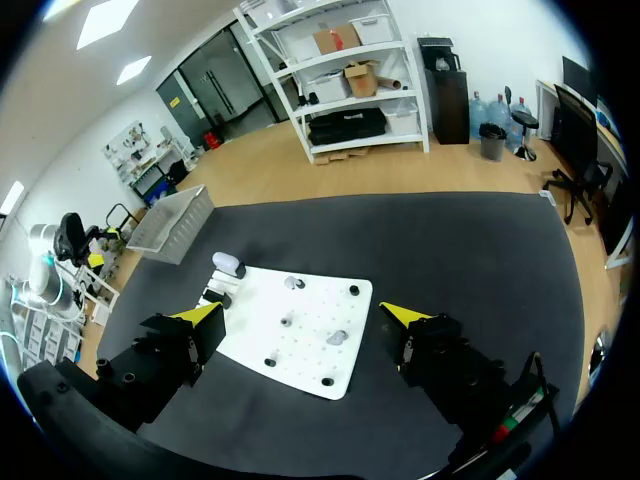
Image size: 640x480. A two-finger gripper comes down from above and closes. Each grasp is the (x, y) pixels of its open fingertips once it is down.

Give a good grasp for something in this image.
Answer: [[232, 282], [233, 255]]

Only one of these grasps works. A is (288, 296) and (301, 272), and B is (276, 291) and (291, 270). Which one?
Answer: A

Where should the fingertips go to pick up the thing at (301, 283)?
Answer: [[291, 294], [298, 273]]

